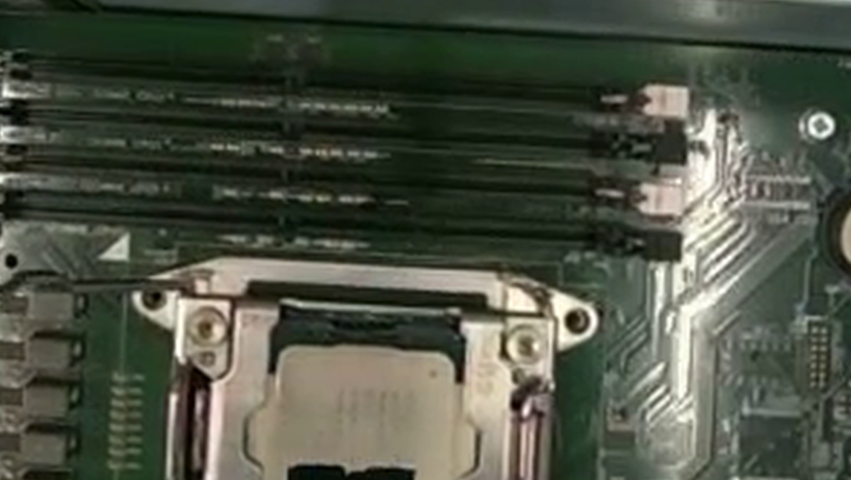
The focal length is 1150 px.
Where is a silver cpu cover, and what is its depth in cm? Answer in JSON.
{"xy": [357, 366], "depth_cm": 24.5}
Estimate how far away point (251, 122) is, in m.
0.25
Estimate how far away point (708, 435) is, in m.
0.25
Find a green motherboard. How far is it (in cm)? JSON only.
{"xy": [769, 234], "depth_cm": 25.4}
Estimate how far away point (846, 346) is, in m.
0.25
